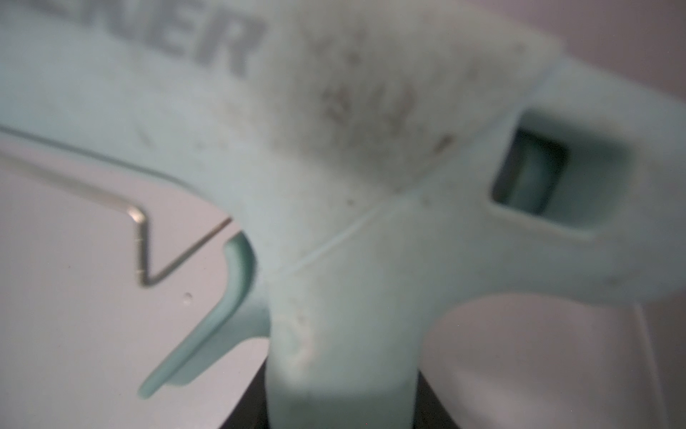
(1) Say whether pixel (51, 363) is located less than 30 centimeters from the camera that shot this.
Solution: Yes.
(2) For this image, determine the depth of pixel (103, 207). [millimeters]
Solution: Pixel (103, 207) sits about 151 millimeters away.
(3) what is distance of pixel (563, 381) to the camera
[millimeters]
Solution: About 110 millimeters from the camera.
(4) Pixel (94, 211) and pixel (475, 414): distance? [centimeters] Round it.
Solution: Straight line: 24 centimeters.
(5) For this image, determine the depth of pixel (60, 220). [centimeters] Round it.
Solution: Its depth is about 15 centimeters.
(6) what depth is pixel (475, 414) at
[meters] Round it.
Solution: I'd estimate 0.11 meters.
